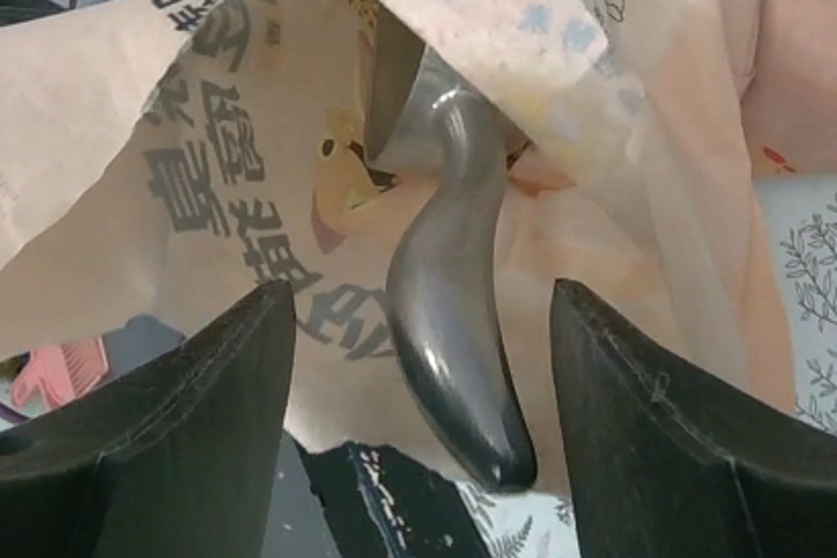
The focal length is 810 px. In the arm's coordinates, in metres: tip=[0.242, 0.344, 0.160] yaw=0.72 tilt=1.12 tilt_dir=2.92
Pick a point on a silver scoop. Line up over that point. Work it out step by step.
Silver scoop: at (462, 379)
Spot straight below the gripper: (791, 241)
Offset right in the image ~ 0.024 m (measured parallel to the ground, though from here the point appears left of the landing spot)
Offset up in the image ~ -0.008 m
Image right, in the arm's axes = (cos(yaw), sin(yaw)) = (cos(0.72), sin(0.72)) = (0.752, 0.659)
Image up, in the arm's axes = (-sin(yaw), cos(yaw)) = (-0.659, 0.752)
Move = offset right * image right + offset up * image up = 0.024 * (0.752, 0.659) + (-0.008) * (-0.659, 0.752) = (0.023, 0.010) m
Goal = tip + move = (0.242, 0.344) + (0.023, 0.010) = (0.265, 0.354) m
Distance to move = sqrt(0.023**2 + 0.010**2) = 0.025 m
Lined up before moving (within 0.02 m)? 0.025 >= 0.02, so no
